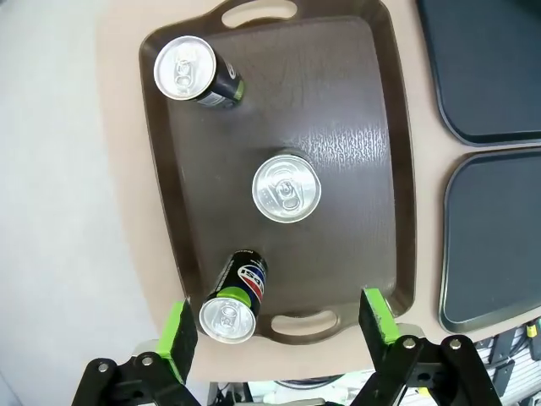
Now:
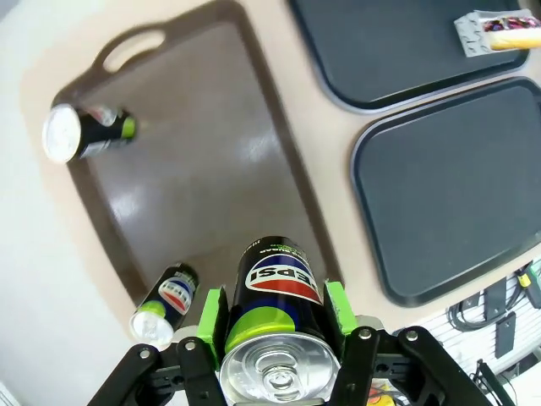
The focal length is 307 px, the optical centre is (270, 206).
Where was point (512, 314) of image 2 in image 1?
[512, 361]
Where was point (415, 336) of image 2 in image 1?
on the gripper
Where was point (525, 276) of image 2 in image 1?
[533, 327]
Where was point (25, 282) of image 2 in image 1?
[39, 235]
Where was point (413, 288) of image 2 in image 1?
[460, 316]
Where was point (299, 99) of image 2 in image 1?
[414, 114]
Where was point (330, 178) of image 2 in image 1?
[423, 196]
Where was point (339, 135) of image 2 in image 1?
[440, 158]
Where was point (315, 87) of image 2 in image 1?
[430, 107]
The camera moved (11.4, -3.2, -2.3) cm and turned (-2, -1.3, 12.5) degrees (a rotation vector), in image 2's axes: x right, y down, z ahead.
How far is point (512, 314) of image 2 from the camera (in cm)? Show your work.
In image 1: (512, 361)
Lens distortion: too large to triangulate
Estimated depth ≈ 57.4 cm
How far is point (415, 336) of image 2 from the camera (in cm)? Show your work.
In image 1: it moves with the camera, so can't triangulate
Estimated depth ≈ 9.6 cm
